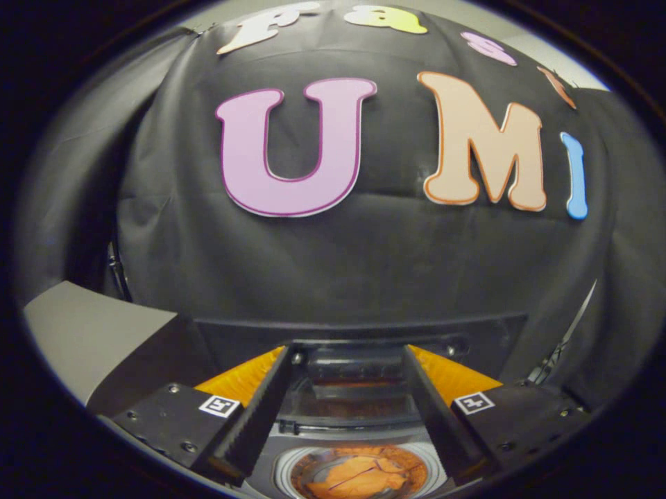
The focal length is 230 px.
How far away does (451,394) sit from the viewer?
0.234 feet

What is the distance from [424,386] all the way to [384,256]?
31.6 cm

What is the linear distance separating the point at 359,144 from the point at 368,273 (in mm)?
255

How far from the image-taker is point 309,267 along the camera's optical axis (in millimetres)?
419

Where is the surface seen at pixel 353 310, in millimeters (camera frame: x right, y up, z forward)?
(39, -137, 431)

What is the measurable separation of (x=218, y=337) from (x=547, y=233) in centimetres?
63.2

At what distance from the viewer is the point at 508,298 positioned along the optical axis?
0.39 meters

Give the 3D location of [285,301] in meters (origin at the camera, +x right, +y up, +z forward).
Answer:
(-0.099, -0.120, 0.449)

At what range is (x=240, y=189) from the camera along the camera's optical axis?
39.1 centimetres

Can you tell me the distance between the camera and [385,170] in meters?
0.34

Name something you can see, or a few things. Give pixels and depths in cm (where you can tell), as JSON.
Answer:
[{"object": "orange garment", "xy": [357, 477]}, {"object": "lid", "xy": [354, 378], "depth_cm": 16.2}, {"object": "small dark washing machine", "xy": [361, 333], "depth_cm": 17.7}, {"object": "black cloth wall", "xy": [354, 263], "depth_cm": 40.3}]

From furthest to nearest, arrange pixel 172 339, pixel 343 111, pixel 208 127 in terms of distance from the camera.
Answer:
1. pixel 208 127
2. pixel 343 111
3. pixel 172 339

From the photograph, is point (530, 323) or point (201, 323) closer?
point (201, 323)

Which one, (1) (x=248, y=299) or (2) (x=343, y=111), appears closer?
(2) (x=343, y=111)

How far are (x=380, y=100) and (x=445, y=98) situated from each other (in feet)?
0.36

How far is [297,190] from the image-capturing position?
0.37m

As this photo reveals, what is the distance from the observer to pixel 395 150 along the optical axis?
32.2cm

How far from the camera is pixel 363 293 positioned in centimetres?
41.8
